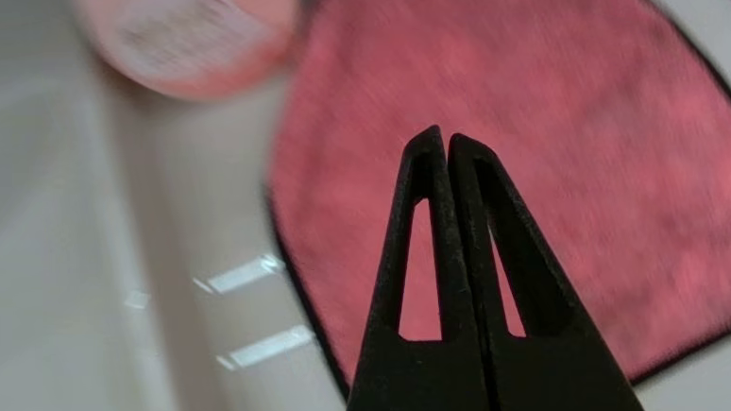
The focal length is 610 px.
- Work out how far the towel at column 538, row 145 is from the camera's viewpoint. Measure in inches. Roughly is fine.
- 13 inches
- Give me the depth of the point at column 61, row 161. Measure in inches. Roughly is fine.
- 14 inches
- Looking at this photo, what's the depth of the point at column 283, row 231? Measure in inches. Roughly is fine.
- 14 inches
